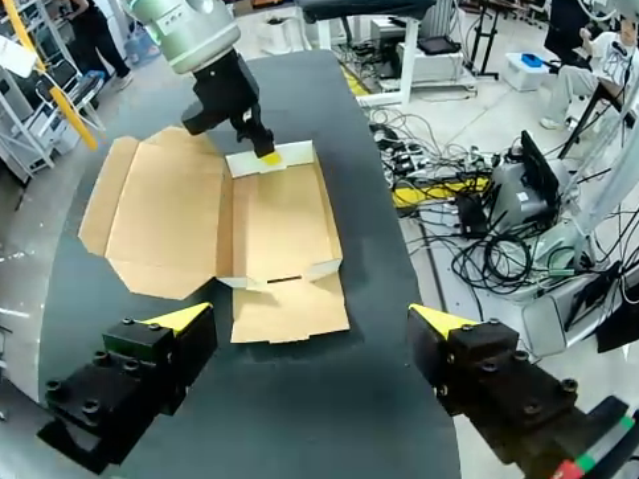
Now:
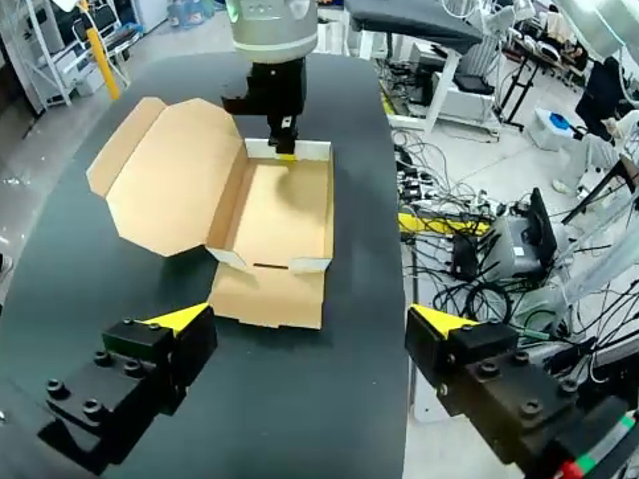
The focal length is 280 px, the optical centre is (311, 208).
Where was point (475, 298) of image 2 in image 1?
[492, 252]
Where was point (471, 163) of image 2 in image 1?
[455, 122]
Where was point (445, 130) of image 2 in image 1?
[422, 97]
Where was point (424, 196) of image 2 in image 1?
[417, 167]
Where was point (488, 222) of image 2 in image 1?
[486, 176]
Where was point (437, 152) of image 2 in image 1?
[419, 121]
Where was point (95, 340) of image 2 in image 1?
hidden
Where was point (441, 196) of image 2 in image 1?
[433, 162]
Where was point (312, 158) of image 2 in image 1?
[297, 162]
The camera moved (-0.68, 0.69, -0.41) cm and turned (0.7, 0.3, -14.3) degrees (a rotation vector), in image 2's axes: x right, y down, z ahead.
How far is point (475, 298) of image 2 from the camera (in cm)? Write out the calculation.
Same point in image 1: (492, 252)
Lens distortion: too large to triangulate
Depth: about 95.3 cm
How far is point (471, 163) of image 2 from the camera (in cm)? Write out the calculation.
Same point in image 1: (455, 122)
Lens distortion: too large to triangulate
Depth: about 157.9 cm
